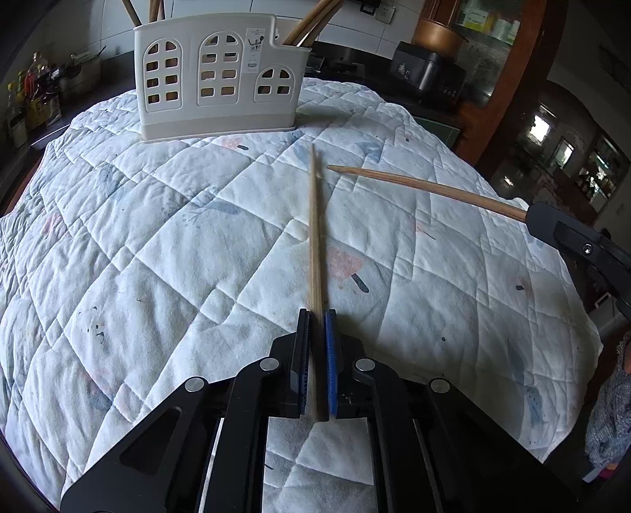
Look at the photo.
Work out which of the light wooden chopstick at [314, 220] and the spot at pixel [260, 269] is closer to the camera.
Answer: the spot at pixel [260, 269]
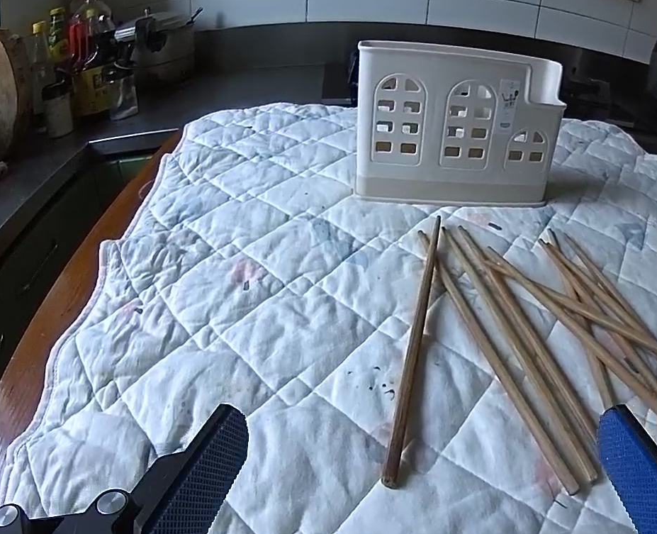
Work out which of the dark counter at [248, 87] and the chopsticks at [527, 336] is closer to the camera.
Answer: the chopsticks
